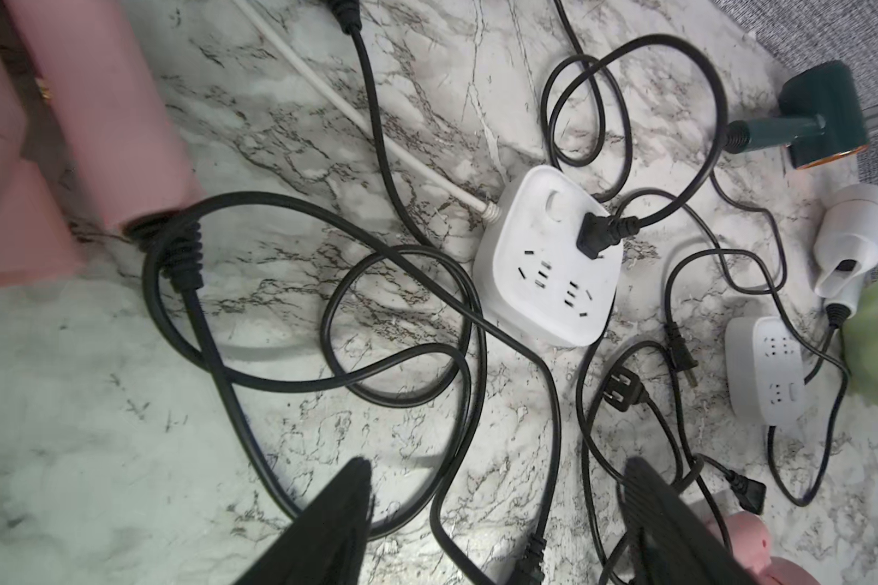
Prompt: gripper too close to the white power strip seen at (546, 289). which way should it move sideways, left or right?
Response: left

Prompt: In terms of horizontal position, does the black plug seen at (604, 230) sit left of the gripper? Return a boolean.
Response: False

Prompt: Would the fingertips stop short of the black plug seen at (604, 230) with the gripper advancing 200 millimeters? Return a boolean.
Response: False

Prompt: moving the gripper 300 millimeters forward: do the fingertips end up past the white power strip seen at (546, 289)? Return a boolean.
Response: True

